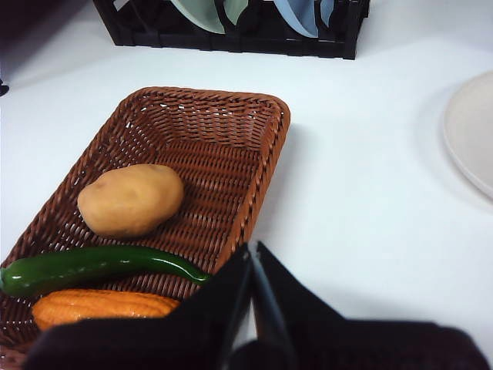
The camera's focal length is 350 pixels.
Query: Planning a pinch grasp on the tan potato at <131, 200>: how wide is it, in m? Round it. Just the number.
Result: 0.06
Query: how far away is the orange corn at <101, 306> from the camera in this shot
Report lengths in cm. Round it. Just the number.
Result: 25
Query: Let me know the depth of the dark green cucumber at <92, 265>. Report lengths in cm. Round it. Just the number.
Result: 28
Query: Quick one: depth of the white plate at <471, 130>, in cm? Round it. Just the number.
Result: 36
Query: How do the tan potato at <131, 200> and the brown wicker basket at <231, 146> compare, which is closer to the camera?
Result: tan potato
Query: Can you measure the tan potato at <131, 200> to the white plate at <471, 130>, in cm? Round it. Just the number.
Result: 35
